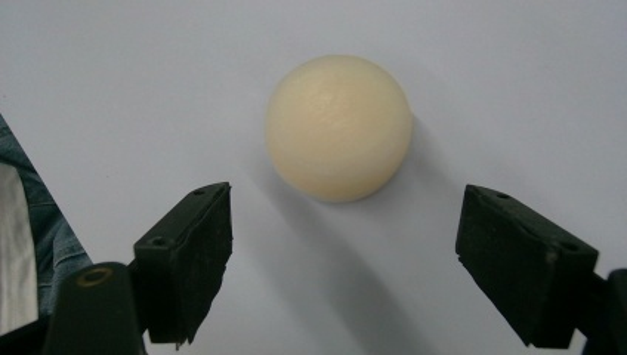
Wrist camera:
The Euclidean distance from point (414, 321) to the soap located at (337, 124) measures 91 mm.
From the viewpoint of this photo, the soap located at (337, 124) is 133 mm away.
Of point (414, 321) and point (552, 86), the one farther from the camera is point (552, 86).
